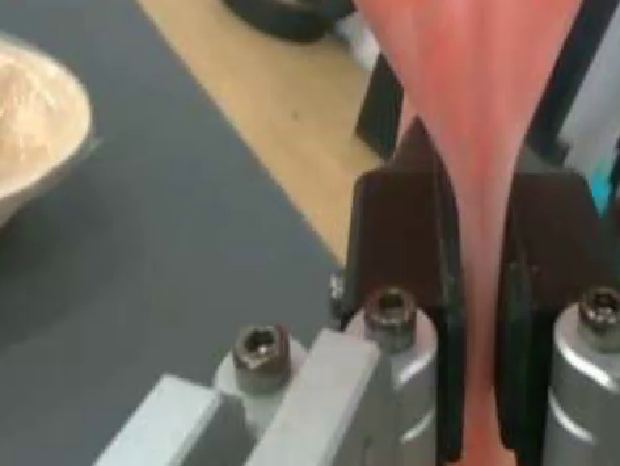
distant one of pixel x=287, y=116, pixel x=85, y=364: pixel x=287, y=116
camera depth of pixel x=205, y=76 (m): 0.70
3D dist pixel x=32, y=286 to pixel x=308, y=215 (m): 0.24
